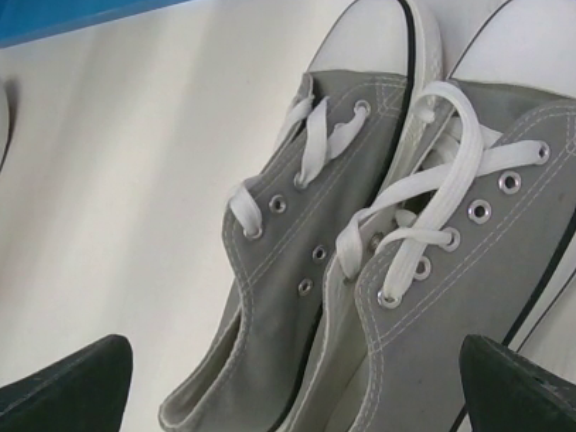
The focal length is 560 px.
Operator: How far off is pixel (559,300) from whoever took this picture? Round it.
Robot: About 0.23 metres from the camera.
Operator: How far off is pixel (406,85) from whoever took this picture? Round it.
Robot: Maybe 0.28 metres.
Operator: Need depth of pixel (537,232) from the camera. Round it.
Robot: About 0.21 metres.
Operator: Estimate depth: pixel (258,33). Round it.
Robot: About 0.42 metres.
Operator: What's the z-distance of pixel (462,187) from the camera? Round it.
Robot: Pixel (462,187) sits about 0.20 metres away.
Operator: Please estimate how far pixel (462,187) lies from pixel (406,85). Round it.
Robot: Around 0.09 metres.
Operator: distance from camera to pixel (101,366)? Round it.
Robot: Roughly 0.13 metres.
